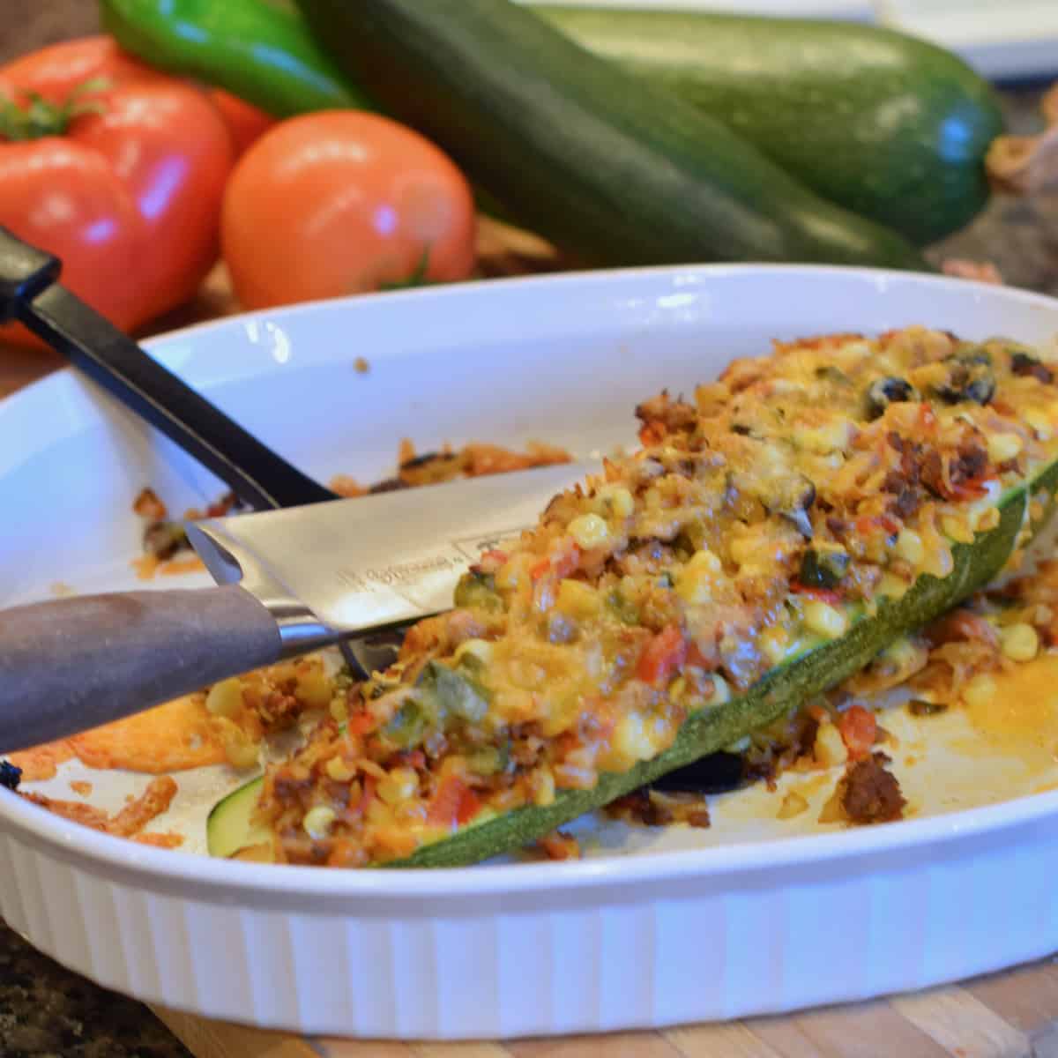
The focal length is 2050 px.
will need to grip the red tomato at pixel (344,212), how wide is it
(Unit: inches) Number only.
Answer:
3.1
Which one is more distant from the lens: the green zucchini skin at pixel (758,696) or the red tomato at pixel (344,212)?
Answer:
red tomato
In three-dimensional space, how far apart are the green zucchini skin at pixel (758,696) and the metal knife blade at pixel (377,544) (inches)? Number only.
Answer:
3.8
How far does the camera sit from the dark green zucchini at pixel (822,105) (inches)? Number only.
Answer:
28.6
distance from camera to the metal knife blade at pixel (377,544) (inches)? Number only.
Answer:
18.6
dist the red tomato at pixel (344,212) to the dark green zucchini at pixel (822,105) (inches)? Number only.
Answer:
7.6
